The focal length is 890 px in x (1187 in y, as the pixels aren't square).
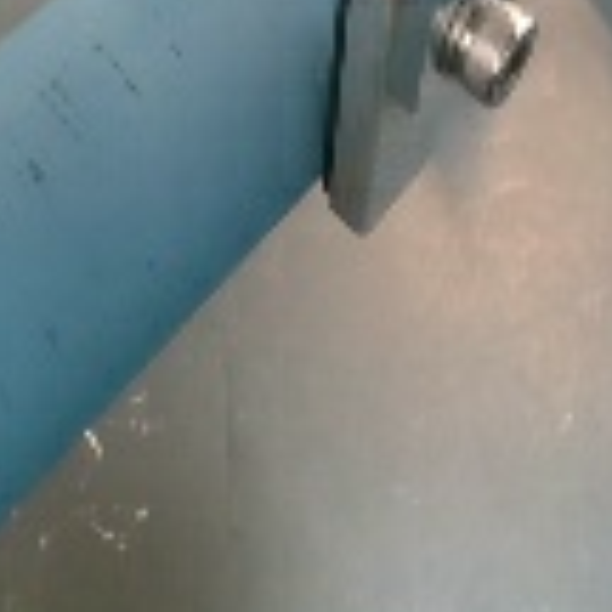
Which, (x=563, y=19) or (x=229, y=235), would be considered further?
(x=563, y=19)

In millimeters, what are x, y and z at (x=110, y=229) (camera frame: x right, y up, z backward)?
(-28, 8, -122)

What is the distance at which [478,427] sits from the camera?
10.39 inches

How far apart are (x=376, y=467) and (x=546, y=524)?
4.7 centimetres

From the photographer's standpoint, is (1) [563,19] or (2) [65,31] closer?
(2) [65,31]

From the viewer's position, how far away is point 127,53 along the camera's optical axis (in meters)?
0.13

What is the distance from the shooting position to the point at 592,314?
0.941 feet

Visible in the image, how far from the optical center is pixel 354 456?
0.839 ft

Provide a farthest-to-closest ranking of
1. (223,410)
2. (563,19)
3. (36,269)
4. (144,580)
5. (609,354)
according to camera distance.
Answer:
(563,19)
(609,354)
(223,410)
(144,580)
(36,269)

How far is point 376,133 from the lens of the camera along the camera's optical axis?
0.13m

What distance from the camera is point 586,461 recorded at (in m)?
0.26

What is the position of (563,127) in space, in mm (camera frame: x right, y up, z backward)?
(92, 48, -324)

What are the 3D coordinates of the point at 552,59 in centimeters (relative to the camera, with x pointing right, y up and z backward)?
(9.3, 7.0, -34.1)

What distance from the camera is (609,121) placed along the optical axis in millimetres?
328

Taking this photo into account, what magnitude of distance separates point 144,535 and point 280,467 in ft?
0.13

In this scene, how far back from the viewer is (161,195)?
0.13 metres

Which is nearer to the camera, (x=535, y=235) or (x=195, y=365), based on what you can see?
(x=195, y=365)

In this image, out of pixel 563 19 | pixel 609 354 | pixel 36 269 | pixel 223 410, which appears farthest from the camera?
pixel 563 19

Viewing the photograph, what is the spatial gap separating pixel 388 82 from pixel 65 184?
0.05 metres

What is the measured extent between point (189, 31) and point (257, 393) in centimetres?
14.0

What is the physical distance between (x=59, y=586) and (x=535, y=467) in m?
0.13

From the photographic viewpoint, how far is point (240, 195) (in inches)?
5.32

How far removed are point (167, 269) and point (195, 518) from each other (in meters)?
0.12
